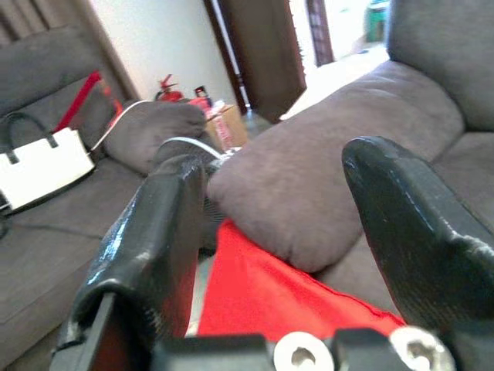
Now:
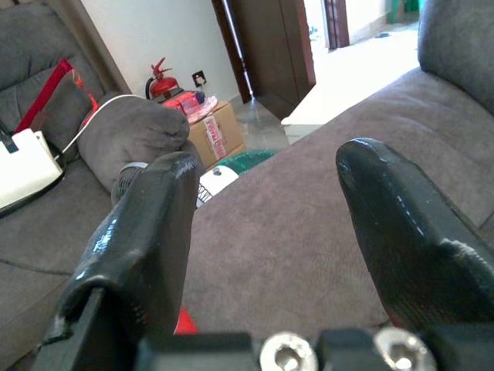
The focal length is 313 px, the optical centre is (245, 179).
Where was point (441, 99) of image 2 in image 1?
[404, 76]
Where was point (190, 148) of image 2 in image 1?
[206, 137]
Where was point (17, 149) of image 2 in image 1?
[57, 145]
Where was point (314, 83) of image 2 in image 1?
[305, 88]
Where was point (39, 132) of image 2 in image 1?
[75, 131]
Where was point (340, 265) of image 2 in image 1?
[338, 174]
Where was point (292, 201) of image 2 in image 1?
[301, 139]
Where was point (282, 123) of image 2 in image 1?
[282, 118]
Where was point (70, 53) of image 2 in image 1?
[97, 68]
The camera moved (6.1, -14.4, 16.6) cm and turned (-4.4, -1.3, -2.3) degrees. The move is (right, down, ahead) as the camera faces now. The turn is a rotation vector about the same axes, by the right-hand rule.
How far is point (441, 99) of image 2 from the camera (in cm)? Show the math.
Match in image 1: (404, 76)
Lens distortion: small
With the camera's turn undone = (404, 76) rotated by (4.4, 1.3, 2.3) degrees = (422, 54)
Shift in y = 54 - 99 = -45 px
Pixels from centre = 54 - 179 = -125 px
Depth = (focal length * move down - pixels from centre * move ahead) / shift = (313 * (-14.4) - (-125) * 16.6) / (-45) = (-4507.2 - (-2075)) / (-45) = -2432.2 / (-45) = 54.0 cm
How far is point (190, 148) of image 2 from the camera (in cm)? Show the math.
Match in image 1: (206, 137)
Lens distortion: small
With the camera's turn undone = (206, 137) rotated by (4.4, 1.3, 2.3) degrees = (215, 111)
Shift in y = 111 - 148 = -37 px
Pixels from centre = 111 - 179 = -68 px
Depth = (focal length * move down - pixels from centre * move ahead) / shift = (313 * (-14.4) - (-68) * 16.6) / (-37) = (-4507.2 - (-1128.8)) / (-37) = -3378.4 / (-37) = 91.3 cm
